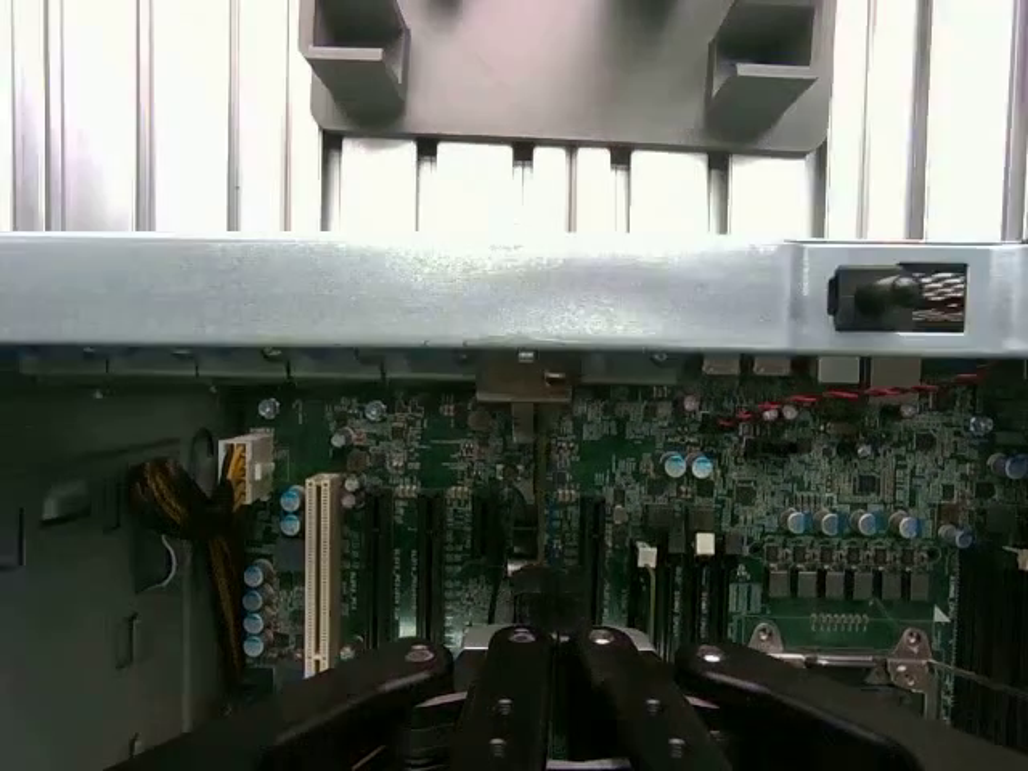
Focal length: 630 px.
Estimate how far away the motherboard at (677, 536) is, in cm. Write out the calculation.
True size ≈ 29.0 cm
Endpoints: (250, 532), (1014, 540)
Apparent size = sqrt((1014 - 250)^2 + (540 - 532)^2) = 764 px
Depth = focal length * true size / apparent size = 630 * 29.0 / 764 = 23.9 cm
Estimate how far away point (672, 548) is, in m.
0.22
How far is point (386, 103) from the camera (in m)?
0.25
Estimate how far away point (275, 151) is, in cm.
26.2
